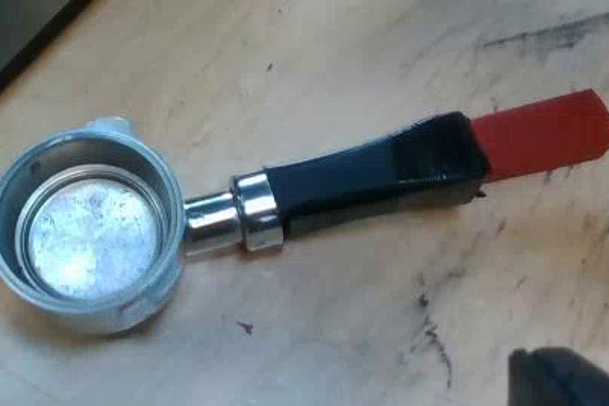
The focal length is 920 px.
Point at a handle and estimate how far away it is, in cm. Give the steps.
Pixel: (432, 164)
Edge pixels: (279, 212), (480, 150)
Apparent span = √((480 − 279)² + (212 − 150)²) = 210 px
True span ≈ 6.8 cm
Distance from the camera = focal length × true span ÷ apparent span = 920 × 6.8 ÷ 210 = 29.8 cm
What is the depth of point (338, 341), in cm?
29.9
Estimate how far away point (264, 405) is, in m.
0.289
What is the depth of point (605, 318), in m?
0.305
